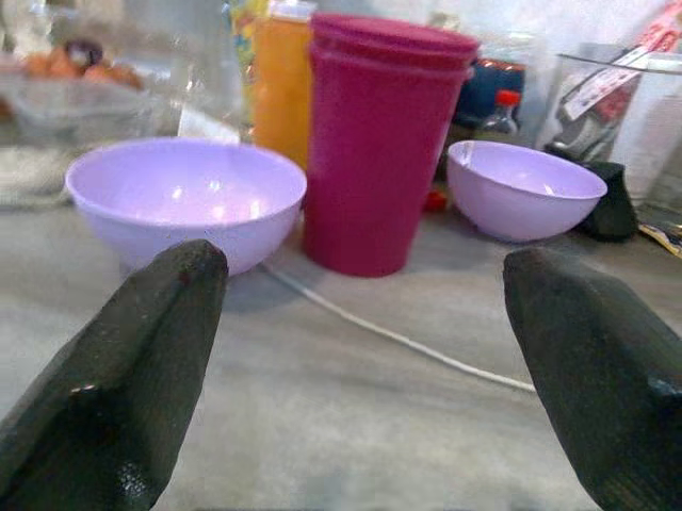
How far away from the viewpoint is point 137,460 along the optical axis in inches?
2.42

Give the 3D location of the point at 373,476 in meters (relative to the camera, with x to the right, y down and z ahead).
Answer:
(0.013, 0.097, 0.183)

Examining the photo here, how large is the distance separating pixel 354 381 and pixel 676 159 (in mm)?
440

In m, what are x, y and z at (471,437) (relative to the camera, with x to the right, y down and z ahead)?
(0.063, 0.091, 0.207)

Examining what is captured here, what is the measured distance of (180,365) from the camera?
7.2 cm

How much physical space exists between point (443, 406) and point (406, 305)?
0.084 m

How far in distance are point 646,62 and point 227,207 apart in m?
0.420

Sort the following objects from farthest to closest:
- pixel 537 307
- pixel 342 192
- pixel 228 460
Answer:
pixel 342 192, pixel 228 460, pixel 537 307

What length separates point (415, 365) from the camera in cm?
24.3

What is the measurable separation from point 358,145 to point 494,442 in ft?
0.587

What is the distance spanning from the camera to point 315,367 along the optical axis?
23.2 centimetres

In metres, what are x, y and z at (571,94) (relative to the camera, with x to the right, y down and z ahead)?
(0.247, -0.168, 0.460)

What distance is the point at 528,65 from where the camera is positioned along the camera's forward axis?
475mm

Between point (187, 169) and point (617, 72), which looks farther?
point (617, 72)

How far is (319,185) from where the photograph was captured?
11.50 inches

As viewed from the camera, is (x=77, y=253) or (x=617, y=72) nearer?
(x=77, y=253)

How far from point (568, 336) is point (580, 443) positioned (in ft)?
0.058

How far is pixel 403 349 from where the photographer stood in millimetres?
253

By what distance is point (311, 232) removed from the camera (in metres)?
0.313

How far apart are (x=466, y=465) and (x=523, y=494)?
0.025m

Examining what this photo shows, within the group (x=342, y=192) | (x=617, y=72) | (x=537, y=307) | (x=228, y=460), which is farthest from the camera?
(x=617, y=72)

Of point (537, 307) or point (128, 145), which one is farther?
point (128, 145)

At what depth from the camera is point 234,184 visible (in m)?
0.330
